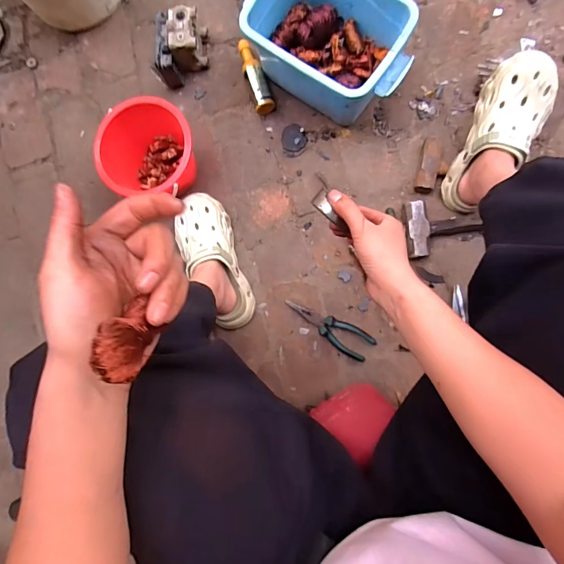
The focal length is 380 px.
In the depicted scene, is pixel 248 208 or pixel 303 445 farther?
pixel 248 208

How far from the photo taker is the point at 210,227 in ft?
2.304

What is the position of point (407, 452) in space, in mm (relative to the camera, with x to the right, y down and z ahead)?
(151, 205, 452)

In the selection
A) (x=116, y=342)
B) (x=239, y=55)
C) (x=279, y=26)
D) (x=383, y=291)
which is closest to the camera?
(x=116, y=342)

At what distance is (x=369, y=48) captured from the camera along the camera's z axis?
69.9 centimetres

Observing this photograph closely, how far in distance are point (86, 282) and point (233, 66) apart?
0.706 meters

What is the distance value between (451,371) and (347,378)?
424mm

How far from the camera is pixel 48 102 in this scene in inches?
31.59

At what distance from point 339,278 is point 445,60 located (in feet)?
1.544

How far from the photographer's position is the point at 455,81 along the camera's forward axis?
72.7cm

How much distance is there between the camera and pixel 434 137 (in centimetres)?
72.3

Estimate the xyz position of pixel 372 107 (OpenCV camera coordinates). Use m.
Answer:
(0.180, -0.346, 0.746)

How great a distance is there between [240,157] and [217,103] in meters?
0.124

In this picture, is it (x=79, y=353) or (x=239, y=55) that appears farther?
(x=239, y=55)

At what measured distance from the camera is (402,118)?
74.4 cm

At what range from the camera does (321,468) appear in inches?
17.14

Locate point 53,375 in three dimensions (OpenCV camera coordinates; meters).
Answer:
(-0.141, 0.058, 0.231)

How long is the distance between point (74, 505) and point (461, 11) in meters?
0.948

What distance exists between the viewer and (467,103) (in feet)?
2.372

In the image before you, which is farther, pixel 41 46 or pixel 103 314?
pixel 41 46

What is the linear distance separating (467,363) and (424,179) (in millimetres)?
478

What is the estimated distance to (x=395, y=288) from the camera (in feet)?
1.222

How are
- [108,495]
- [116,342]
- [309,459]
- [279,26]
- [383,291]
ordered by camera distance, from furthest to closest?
[279,26], [309,459], [383,291], [108,495], [116,342]
